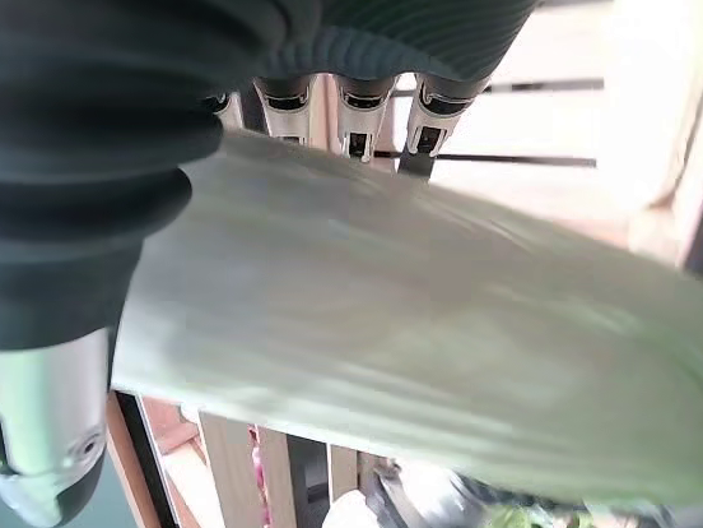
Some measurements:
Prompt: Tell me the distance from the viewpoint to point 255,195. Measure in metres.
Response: Approximately 0.098 metres.

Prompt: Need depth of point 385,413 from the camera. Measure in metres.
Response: Approximately 0.103 metres.

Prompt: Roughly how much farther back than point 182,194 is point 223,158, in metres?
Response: Approximately 0.031 metres.

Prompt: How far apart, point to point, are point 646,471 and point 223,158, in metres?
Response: Approximately 0.161 metres.

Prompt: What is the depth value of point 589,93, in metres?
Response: Approximately 0.481 metres.

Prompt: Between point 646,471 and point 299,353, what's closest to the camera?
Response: Point 299,353.

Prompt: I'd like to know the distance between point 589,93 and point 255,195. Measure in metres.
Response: Approximately 0.506 metres.

